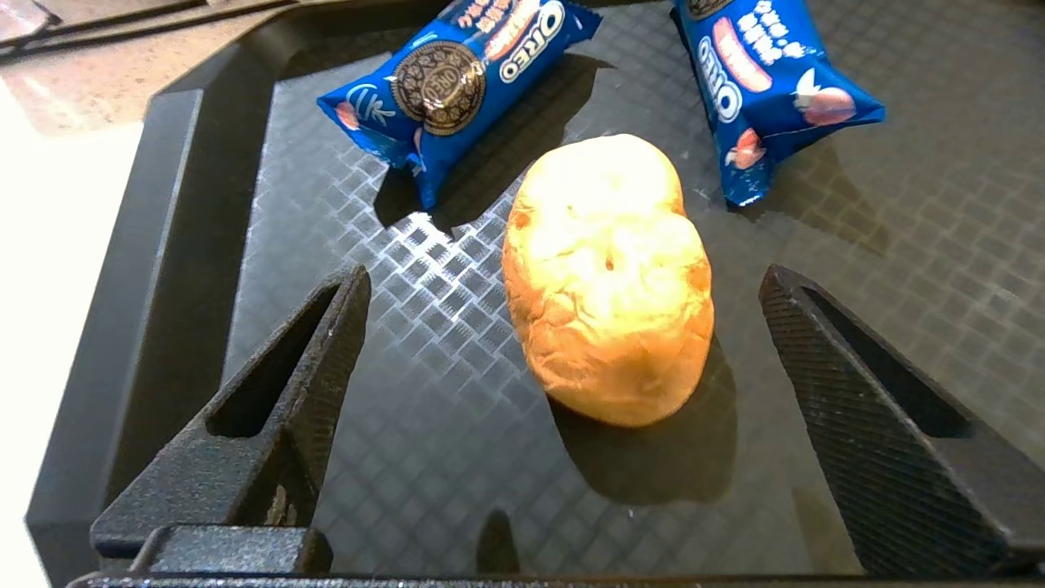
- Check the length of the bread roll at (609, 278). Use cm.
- 8.6 cm
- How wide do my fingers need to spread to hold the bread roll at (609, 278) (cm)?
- 5.8 cm
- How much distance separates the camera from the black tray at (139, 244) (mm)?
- 194 mm
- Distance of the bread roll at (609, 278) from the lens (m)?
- 0.140 m
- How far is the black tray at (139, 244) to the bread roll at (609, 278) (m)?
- 0.176 m
